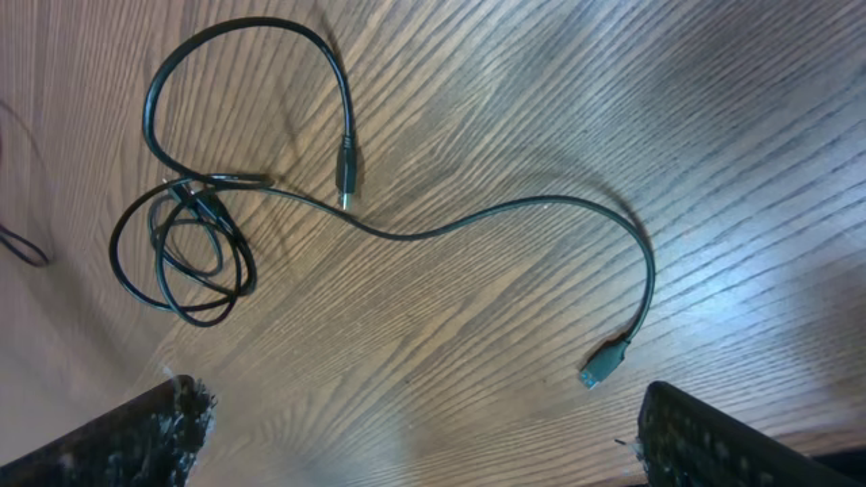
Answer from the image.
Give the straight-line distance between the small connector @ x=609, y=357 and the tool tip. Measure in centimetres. 22.1
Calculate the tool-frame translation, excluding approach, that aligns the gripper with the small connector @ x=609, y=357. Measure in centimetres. 11.4 to the right, 11.2 down
